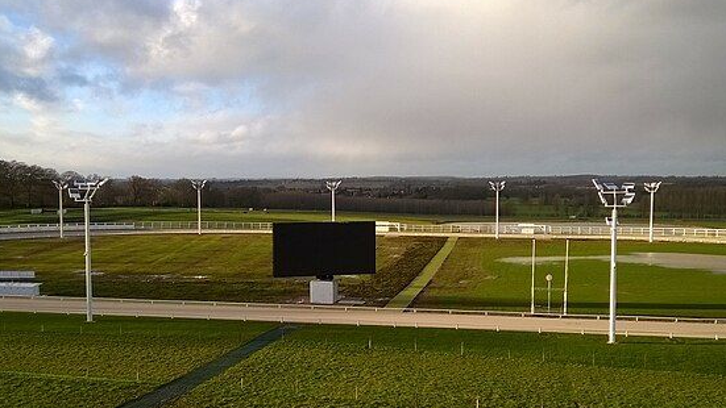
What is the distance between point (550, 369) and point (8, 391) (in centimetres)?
2198

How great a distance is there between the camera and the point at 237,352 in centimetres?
3556

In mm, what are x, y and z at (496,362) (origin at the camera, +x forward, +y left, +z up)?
(33597, -6011, -7185)

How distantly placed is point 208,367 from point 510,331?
687 inches

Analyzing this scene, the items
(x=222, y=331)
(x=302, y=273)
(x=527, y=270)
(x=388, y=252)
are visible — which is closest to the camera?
(x=222, y=331)

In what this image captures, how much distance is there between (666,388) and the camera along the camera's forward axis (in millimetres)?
29203

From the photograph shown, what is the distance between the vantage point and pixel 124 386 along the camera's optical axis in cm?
2870

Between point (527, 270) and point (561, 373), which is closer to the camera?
point (561, 373)

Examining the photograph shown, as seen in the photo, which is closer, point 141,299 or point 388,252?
point 141,299

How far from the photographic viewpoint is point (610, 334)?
38.1 m

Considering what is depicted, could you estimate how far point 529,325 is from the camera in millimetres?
43091

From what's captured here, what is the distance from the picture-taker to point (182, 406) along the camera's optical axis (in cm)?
2627

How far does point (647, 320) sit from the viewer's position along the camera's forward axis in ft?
144

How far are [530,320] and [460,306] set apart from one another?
23.3 feet

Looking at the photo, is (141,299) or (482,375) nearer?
(482,375)

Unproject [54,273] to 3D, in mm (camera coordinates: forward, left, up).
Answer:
(64740, 26877, -6053)

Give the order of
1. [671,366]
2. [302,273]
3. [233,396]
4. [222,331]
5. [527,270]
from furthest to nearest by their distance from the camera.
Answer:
[527,270] > [302,273] > [222,331] > [671,366] > [233,396]

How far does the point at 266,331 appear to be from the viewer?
135ft

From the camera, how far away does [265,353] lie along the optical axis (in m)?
35.0

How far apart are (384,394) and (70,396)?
457 inches

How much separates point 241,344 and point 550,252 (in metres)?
49.3

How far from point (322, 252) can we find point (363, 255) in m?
2.89

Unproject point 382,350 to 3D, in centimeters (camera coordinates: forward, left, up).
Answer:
(3592, -96, -712)
